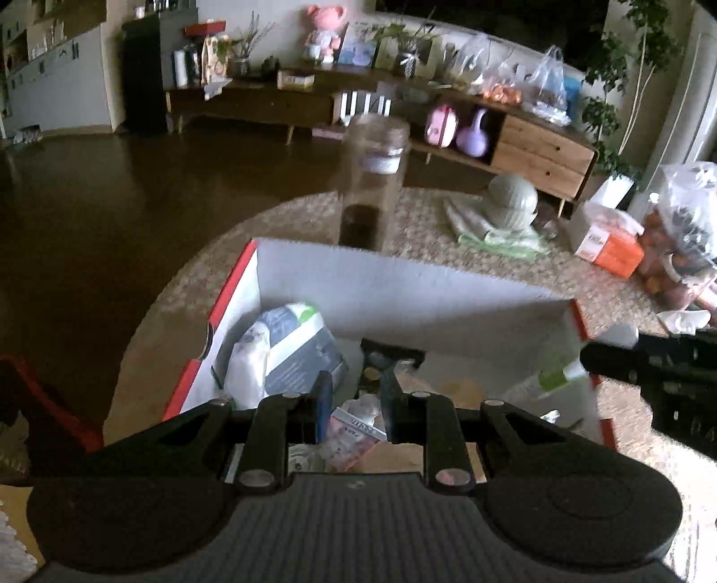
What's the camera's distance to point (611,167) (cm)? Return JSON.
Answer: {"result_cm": 120.5}
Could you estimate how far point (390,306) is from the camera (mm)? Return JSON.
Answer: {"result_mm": 283}
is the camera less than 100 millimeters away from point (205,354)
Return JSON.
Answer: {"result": false}
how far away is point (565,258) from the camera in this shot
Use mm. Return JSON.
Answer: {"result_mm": 474}
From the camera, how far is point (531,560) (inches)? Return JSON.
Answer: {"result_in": 1.3}
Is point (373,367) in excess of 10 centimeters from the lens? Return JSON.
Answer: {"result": true}
